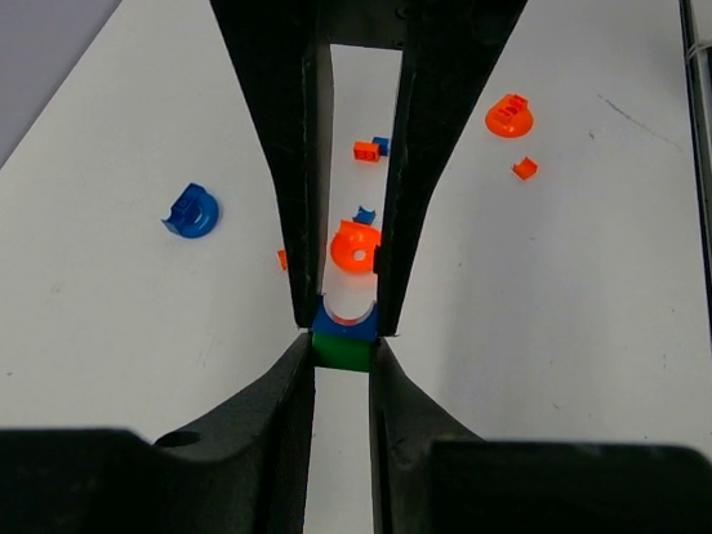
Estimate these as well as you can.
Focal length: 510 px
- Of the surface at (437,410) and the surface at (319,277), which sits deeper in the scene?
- the surface at (319,277)
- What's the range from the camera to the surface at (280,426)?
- 3.3 inches
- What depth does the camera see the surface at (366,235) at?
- 17.1 inches
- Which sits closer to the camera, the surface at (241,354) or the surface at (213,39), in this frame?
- the surface at (241,354)
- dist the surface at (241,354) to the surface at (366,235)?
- 5.6 inches
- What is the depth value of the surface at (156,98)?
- 22.8 inches
